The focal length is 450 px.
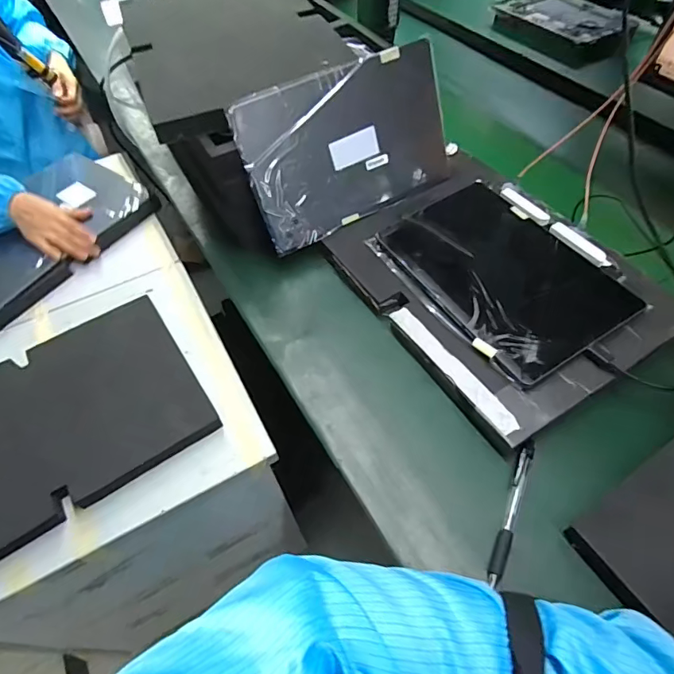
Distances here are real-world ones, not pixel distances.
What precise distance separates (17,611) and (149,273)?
0.494 m

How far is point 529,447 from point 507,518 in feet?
0.232

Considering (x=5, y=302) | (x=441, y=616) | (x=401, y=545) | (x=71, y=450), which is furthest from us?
(x=5, y=302)

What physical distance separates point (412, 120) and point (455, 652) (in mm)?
539

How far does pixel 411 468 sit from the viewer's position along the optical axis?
42.8 centimetres

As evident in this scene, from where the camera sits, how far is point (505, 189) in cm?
57.3

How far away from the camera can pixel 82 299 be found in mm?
744

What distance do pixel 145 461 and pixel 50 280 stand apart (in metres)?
0.390

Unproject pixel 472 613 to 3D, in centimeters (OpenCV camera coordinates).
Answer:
(7.7, 15.7, 25.6)

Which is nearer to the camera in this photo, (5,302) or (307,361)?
(307,361)

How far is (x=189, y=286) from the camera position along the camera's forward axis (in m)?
0.749

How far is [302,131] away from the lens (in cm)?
51.0

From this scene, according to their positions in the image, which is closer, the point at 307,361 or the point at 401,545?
the point at 401,545

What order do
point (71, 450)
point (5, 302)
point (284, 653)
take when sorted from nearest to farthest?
1. point (284, 653)
2. point (71, 450)
3. point (5, 302)

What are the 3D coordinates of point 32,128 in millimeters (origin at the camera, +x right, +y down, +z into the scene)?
(-699, -479, 1037)

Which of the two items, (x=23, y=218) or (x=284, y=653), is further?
(x=23, y=218)

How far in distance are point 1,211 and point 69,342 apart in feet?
1.005

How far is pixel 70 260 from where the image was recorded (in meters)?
0.759

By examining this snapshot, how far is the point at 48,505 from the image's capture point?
0.516m

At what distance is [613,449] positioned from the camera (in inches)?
16.19

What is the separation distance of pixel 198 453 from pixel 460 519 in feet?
1.082

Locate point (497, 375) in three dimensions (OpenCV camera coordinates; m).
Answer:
(0.155, 0.037, 0.438)

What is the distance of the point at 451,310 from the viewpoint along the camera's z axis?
0.481 metres
